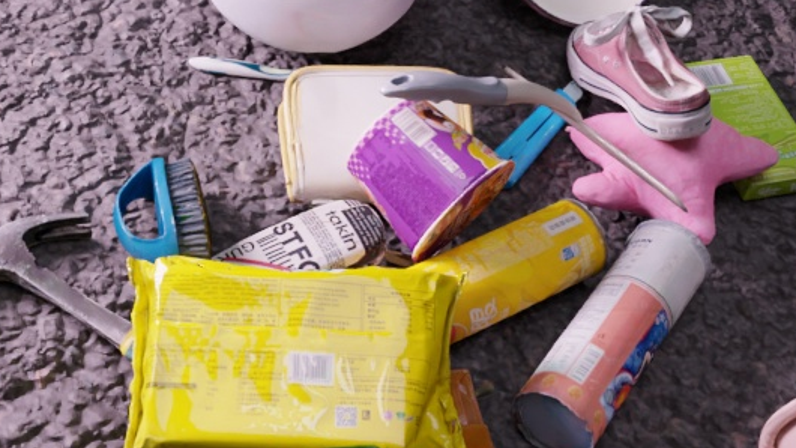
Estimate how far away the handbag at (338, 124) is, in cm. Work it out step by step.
Edges: (275, 124), (473, 124)
Physical size parallel to the image plane ≈ 16.9 cm
Apparent size = 473 - 275 = 198 px
Focal length ≈ 1380 px
Distance from the camera = focal length * physical size / apparent size = 1380 * 16.9 / 198 = 117.8 cm
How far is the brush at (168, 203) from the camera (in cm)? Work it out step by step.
Edges: (155, 156), (155, 259)
Physical size parallel to the image plane ≈ 8.0 cm
Apparent size = 259 - 156 = 103 px
Distance from the camera = focal length * physical size / apparent size = 1380 * 8.0 / 103 = 107.2 cm
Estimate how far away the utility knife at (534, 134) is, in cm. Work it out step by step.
Edges: (584, 93), (506, 183)
Physical size parallel to the image plane ≈ 10.8 cm
Apparent size = sqrt((584 - 506)^2 + (183 - 93)^2) = 119 px
Distance from the camera = focal length * physical size / apparent size = 1380 * 10.8 / 119 = 125.2 cm
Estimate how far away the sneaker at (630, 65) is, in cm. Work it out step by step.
Edges: (574, 79), (701, 79)
Physical size parallel to the image plane ≈ 11.4 cm
Apparent size = 701 - 574 = 127 px
Distance from the camera = focal length * physical size / apparent size = 1380 * 11.4 / 127 = 123.9 cm
